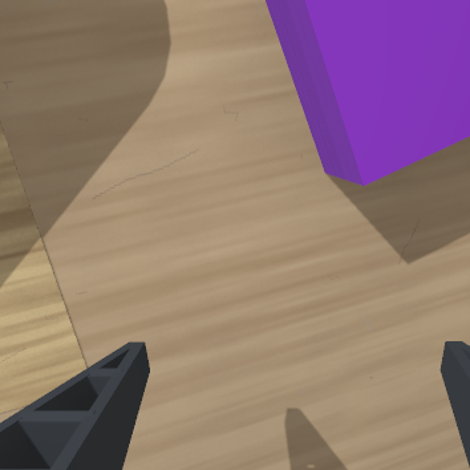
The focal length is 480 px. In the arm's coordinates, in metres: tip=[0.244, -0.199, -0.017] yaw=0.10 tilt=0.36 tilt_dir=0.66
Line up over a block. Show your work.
Block: pixel (432, 69)
Spot straight below the gripper: (242, 275)
Offset right in the picture ≈ 0.054 m
Offset up in the picture ≈ 0.070 m
Picture right, in the arm's axes = (cos(yaw), sin(yaw)) = (cos(0.10), sin(0.10)) = (0.995, 0.100)
Picture up, in the arm's axes = (-sin(yaw), cos(yaw)) = (-0.100, 0.995)
Move = offset right × picture right + offset up × picture up = 0.054 × (0.995, 0.100) + 0.070 × (-0.100, 0.995) = (0.047, 0.075) m
New position = tip + move = (0.244, -0.199) + (0.047, 0.075) = (0.291, -0.124) m
Length of the move = √(0.047² + 0.075²) = 0.089 m
Lined up already (within 0.02 m)? 0.089 ≥ 0.02, so no
